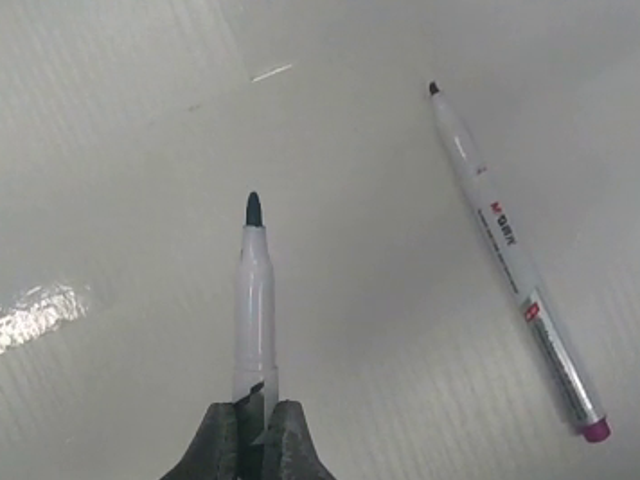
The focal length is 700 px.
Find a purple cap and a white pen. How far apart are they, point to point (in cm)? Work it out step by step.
Purple cap: at (595, 432), depth ≈ 23.6 cm
White pen: at (579, 396), depth ≈ 23.4 cm
Difference in the image plane ≈ 1.4 cm
Depth difference = 23.6 − 23.4 = 0.2 cm
Straight-line distance = √(difference in the image plane² + depth difference²) = √(1.4² + 0.2²) = 1.4 cm
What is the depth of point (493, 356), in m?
0.236
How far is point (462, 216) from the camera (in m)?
0.233
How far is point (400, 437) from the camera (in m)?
0.233
